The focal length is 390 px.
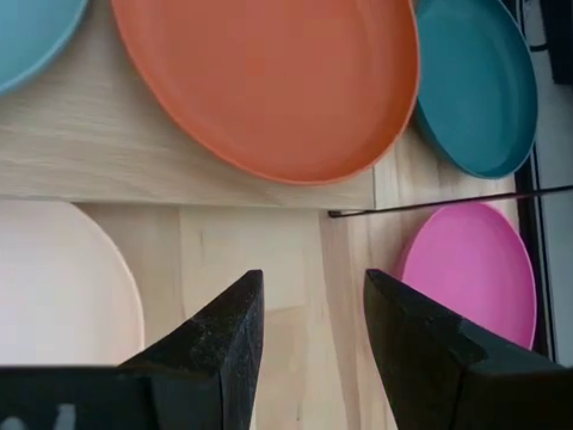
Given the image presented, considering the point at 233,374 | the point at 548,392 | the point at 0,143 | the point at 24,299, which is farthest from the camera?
the point at 24,299

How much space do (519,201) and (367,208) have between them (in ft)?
0.890

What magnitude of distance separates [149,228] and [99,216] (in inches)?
1.17

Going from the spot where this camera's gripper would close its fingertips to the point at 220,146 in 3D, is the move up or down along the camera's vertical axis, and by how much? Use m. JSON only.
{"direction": "up", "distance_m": 0.055}

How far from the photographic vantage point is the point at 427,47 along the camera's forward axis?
0.381 meters

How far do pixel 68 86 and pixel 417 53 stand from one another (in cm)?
21.7

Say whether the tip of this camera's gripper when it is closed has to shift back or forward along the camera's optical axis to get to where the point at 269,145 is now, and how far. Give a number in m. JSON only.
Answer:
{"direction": "forward", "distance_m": 0.119}

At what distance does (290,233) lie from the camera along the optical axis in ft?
0.956

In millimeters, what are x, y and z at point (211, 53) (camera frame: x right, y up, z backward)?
(-43, 93, -221)

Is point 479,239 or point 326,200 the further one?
point 479,239

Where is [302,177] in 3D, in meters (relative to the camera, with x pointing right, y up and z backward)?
(0.009, 0.022, -0.224)

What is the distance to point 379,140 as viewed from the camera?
25.0 centimetres

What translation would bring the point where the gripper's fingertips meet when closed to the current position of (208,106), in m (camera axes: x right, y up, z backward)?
(-0.053, 0.079, -0.105)

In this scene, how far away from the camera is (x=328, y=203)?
262 millimetres

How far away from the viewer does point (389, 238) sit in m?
0.342

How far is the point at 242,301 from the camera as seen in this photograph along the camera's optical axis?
84 mm

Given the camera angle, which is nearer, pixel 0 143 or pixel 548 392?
pixel 548 392

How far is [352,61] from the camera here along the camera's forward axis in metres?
0.266

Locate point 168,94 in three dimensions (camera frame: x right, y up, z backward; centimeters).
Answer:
(-5.9, 6.1, -19.4)

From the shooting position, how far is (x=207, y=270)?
257 millimetres

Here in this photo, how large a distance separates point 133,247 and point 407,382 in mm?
198

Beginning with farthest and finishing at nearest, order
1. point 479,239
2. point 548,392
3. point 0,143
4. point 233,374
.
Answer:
point 479,239
point 0,143
point 233,374
point 548,392

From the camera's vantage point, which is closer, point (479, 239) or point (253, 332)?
point (253, 332)

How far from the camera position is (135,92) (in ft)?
0.679

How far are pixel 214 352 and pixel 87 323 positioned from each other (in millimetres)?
190

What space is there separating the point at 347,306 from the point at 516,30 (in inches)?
14.10

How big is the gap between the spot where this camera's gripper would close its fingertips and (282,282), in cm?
17.8
